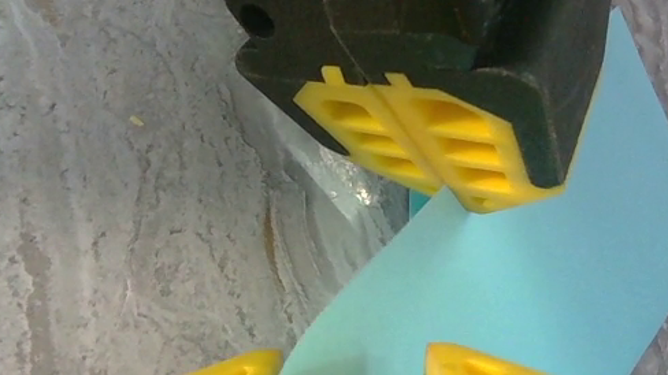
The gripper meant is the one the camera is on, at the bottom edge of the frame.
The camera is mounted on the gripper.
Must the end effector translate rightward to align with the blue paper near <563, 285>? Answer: Yes.
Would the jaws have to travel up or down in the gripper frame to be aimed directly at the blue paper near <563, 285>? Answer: Down.
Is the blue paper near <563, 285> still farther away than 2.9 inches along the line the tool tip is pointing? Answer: No.
